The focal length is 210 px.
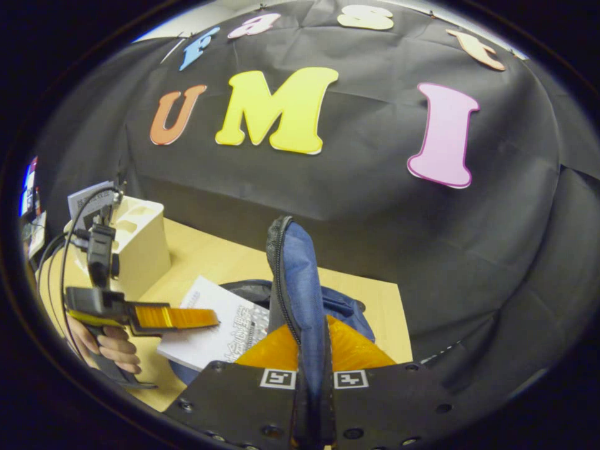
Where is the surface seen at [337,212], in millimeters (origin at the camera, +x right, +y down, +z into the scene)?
(93, -37, 500)

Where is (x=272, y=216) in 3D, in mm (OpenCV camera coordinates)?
(-78, -29, 575)

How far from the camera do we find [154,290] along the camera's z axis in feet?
1.294

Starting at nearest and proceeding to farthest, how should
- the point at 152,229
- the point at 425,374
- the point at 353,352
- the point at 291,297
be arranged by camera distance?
the point at 425,374 → the point at 353,352 → the point at 291,297 → the point at 152,229

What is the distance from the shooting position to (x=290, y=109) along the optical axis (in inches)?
18.25

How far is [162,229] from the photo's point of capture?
0.417 m

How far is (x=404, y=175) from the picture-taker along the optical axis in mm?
403

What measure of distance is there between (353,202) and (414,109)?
0.304 metres

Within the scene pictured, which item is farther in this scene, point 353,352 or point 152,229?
point 152,229

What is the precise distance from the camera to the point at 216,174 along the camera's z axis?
23.65 inches

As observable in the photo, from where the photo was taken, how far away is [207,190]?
62.7 centimetres

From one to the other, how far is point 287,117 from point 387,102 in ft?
0.828

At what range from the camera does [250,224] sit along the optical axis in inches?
24.19

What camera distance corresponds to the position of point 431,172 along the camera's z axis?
36.6 centimetres

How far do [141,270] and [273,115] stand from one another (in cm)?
54.3

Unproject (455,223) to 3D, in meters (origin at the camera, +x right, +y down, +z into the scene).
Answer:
(0.375, -0.015, 0.397)

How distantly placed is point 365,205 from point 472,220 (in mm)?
283

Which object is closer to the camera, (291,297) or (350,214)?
(291,297)

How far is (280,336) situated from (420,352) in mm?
797

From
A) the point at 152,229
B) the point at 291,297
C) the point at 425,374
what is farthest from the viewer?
the point at 152,229

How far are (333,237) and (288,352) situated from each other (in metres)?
0.468

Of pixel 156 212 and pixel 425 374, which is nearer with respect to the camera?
pixel 425 374

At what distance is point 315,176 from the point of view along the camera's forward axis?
0.494 metres
